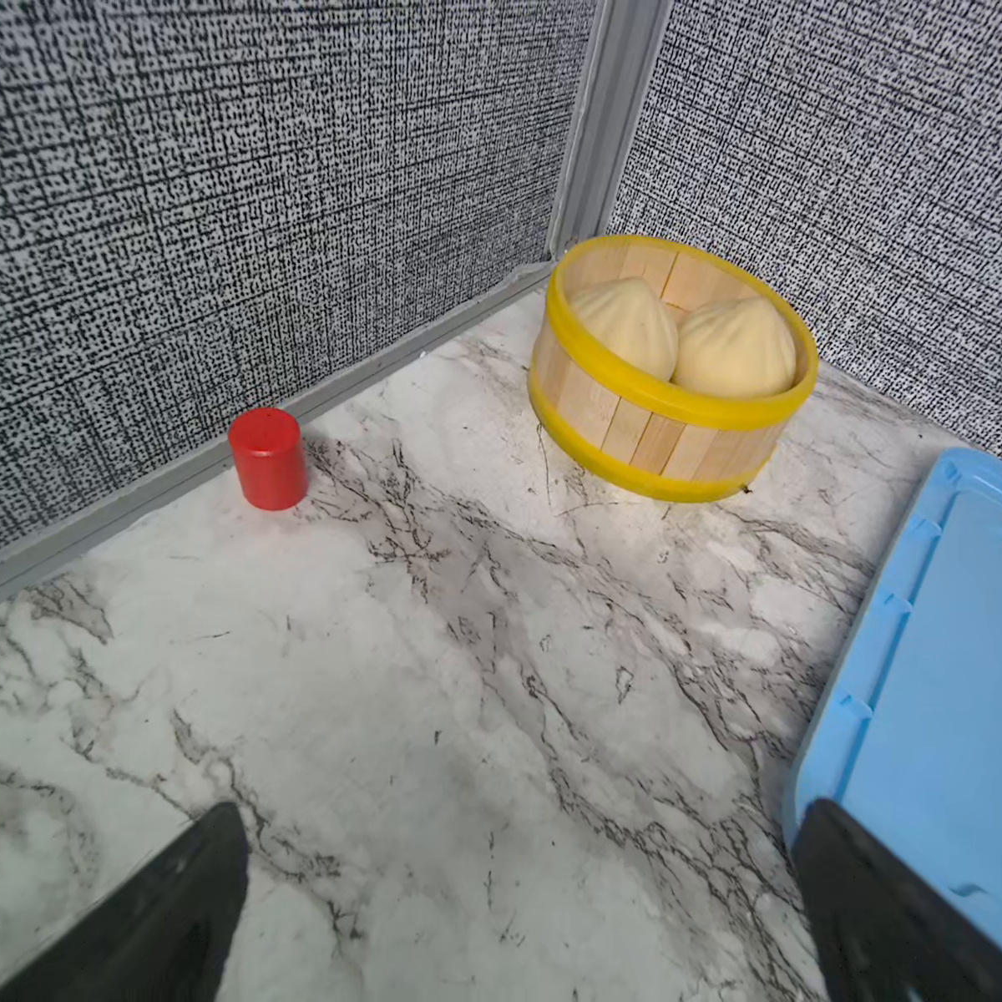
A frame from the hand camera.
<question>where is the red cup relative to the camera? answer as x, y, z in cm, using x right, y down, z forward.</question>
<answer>-11.3, -3.3, 24.7</answer>
